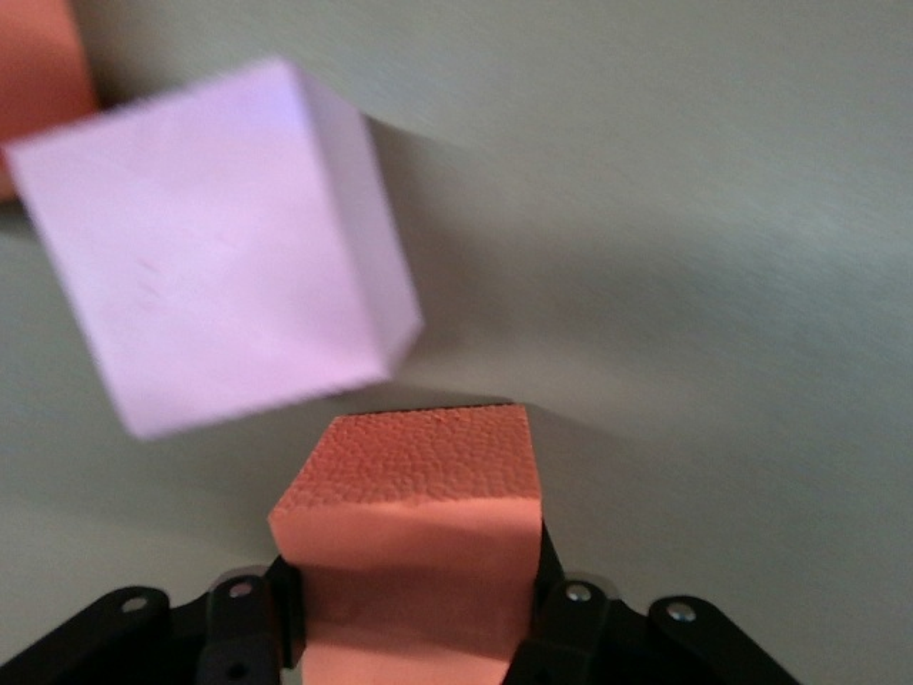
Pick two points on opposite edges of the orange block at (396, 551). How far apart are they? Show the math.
True size ≈ 5.8 cm
Edges: (286, 558), (540, 542)
Size in the image = sqrt((540 - 286)^2 + (558 - 542)^2) = 255 px
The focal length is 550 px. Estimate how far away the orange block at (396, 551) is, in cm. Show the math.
Distance from the camera = focal length * true size / size in the image = 550 * 5.8 / 255 = 12.5 cm
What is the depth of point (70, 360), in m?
0.179
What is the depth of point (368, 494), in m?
0.122
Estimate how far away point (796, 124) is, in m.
0.152
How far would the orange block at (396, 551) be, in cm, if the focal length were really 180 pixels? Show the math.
Distance from the camera = focal length * true size / size in the image = 180 * 5.8 / 255 = 4.1 cm
